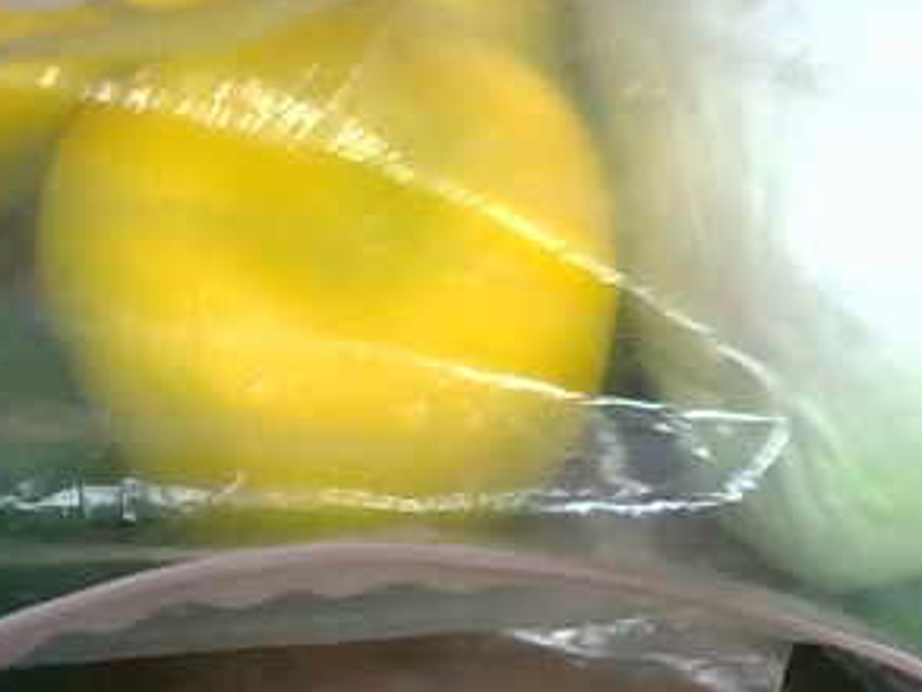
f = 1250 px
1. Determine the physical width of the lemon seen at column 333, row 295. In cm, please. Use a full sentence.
Measured across, the lemon seen at column 333, row 295 comes to 7.0cm.
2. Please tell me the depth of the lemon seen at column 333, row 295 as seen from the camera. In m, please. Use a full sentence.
The camera is separated from the lemon seen at column 333, row 295 by 0.151m.
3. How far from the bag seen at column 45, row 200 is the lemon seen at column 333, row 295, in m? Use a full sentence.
As the crow flies, the lemon seen at column 333, row 295 to the bag seen at column 45, row 200 is 0.039m.
